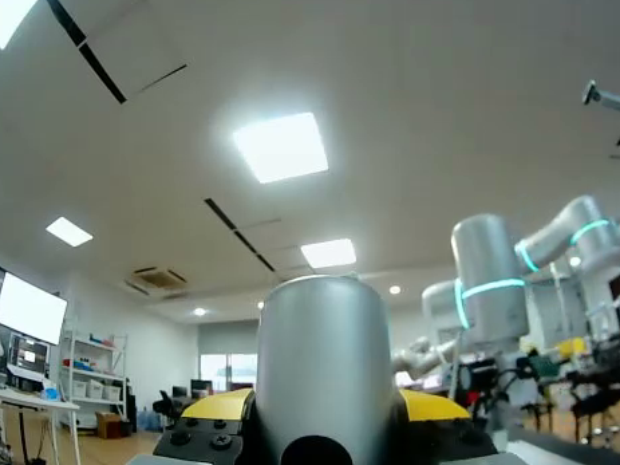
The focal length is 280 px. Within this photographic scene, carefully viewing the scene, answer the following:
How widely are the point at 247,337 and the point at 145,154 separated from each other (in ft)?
13.863

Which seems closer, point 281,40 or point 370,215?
point 281,40

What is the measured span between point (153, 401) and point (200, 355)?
4.806 ft

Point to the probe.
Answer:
[324,341]

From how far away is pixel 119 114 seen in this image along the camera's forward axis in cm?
159.6

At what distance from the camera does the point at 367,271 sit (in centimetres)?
407.5

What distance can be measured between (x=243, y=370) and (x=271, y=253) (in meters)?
2.841

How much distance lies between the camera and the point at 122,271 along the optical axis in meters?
3.634

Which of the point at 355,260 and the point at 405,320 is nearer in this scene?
the point at 355,260

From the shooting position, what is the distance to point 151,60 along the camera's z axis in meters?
1.320

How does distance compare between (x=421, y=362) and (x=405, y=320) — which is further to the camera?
(x=405, y=320)

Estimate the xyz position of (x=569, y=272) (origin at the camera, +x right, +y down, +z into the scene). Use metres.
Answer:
(4.460, 0.502, 3.335)

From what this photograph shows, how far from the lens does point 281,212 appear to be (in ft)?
9.296

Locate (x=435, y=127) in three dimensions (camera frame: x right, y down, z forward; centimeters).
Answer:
(94.0, -83.5, 193.3)

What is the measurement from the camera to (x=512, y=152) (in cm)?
203.1

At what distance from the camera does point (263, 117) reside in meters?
1.860

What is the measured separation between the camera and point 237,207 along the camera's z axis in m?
2.711

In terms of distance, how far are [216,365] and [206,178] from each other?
4.236 m
